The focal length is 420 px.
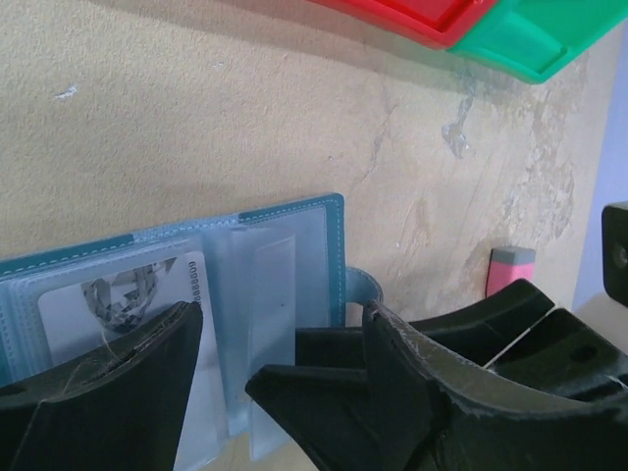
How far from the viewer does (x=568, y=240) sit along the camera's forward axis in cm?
49.3

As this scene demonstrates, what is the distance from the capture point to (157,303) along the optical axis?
143mm

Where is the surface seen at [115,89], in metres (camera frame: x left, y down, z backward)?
(0.065, -0.048, -0.135)

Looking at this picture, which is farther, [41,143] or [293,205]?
[293,205]

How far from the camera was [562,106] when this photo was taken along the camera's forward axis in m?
0.41

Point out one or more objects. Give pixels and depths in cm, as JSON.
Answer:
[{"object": "silvery card", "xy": [115, 294], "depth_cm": 13.4}]

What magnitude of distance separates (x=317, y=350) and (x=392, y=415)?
92mm

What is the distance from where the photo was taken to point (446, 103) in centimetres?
27.1

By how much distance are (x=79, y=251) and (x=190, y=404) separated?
0.232 feet

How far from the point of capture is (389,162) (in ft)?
0.79

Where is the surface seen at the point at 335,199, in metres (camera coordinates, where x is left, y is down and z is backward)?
(-0.010, -0.018, -0.211)

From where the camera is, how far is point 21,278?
4.72 inches

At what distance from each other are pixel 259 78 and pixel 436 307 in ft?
0.69

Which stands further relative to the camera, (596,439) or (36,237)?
(36,237)

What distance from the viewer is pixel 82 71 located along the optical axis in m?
0.13

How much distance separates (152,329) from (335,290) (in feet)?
0.41

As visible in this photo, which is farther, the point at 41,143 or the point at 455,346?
the point at 455,346

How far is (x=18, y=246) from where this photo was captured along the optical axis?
124mm
